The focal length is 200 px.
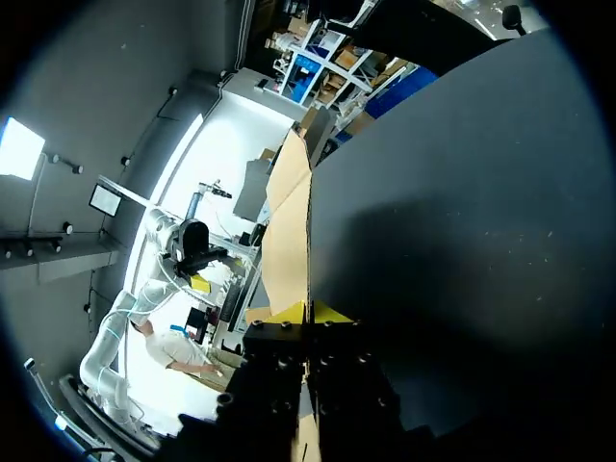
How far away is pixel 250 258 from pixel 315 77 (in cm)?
262.3

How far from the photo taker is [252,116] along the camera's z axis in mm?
3181

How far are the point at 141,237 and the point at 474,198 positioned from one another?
3841mm

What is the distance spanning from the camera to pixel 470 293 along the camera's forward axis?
4.11 inches

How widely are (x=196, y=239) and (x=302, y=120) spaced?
217.4 cm

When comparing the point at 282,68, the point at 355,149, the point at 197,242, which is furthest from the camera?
the point at 282,68

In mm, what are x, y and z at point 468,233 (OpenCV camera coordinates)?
(125, 2, 125)

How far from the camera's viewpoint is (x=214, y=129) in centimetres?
303.2

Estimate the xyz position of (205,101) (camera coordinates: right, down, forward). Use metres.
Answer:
(-1.921, -2.379, 2.793)

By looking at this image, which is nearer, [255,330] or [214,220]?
[255,330]

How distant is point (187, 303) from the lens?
2835mm

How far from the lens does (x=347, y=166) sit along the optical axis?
17.64 inches

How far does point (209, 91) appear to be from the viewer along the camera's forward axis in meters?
2.779

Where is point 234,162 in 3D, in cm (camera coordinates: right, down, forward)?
(-130.4, -118.8, 318.1)

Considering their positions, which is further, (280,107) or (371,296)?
(280,107)

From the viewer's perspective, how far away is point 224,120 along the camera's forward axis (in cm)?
307.2

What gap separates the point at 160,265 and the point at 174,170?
131.81 inches

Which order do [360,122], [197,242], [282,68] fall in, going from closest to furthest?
[197,242], [360,122], [282,68]

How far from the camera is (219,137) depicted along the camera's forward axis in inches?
121.12

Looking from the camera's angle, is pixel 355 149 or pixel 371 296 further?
pixel 355 149

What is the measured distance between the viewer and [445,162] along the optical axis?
17.3 cm

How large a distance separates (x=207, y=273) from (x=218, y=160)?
1.955 metres

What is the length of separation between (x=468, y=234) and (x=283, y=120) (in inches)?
148.22
